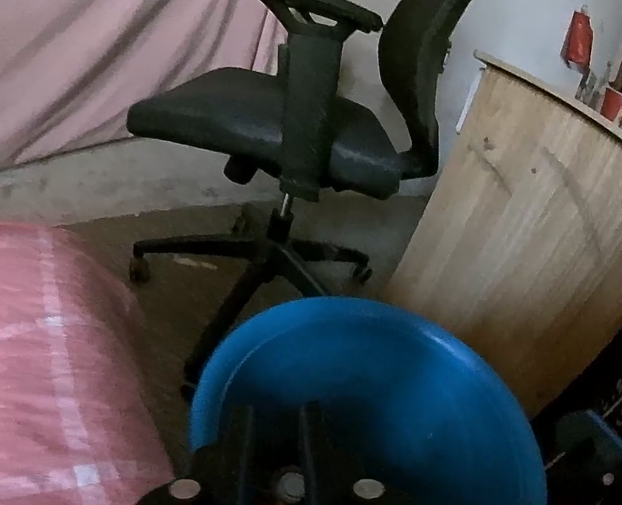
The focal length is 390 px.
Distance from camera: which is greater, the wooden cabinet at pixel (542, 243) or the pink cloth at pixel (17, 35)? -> the pink cloth
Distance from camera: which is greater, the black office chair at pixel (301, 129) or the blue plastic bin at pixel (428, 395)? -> the black office chair
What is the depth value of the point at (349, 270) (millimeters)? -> 1120 millimeters
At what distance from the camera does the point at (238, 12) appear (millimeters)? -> 872 millimeters
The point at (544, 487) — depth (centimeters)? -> 20.8 centimeters
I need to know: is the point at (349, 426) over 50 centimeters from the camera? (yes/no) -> no
